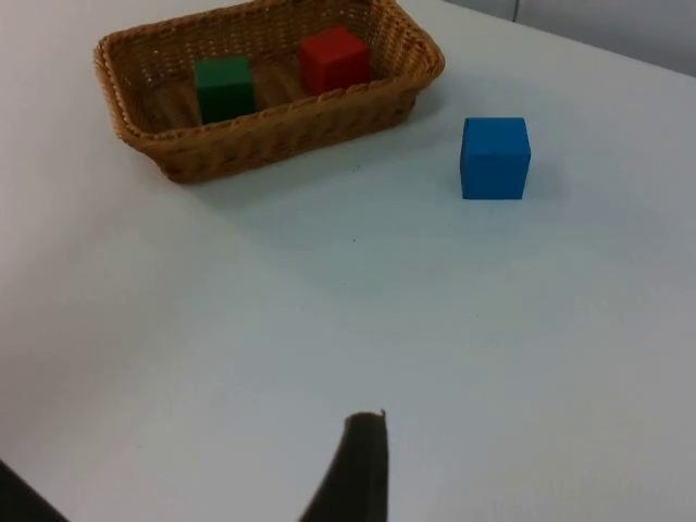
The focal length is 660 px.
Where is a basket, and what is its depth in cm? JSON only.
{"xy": [144, 64], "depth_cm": 65.1}
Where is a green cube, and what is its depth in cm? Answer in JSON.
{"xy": [223, 78], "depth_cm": 58.0}
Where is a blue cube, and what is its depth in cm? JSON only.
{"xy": [496, 151], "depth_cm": 52.8}
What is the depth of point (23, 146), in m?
0.631
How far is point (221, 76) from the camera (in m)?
0.583
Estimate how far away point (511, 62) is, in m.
0.699
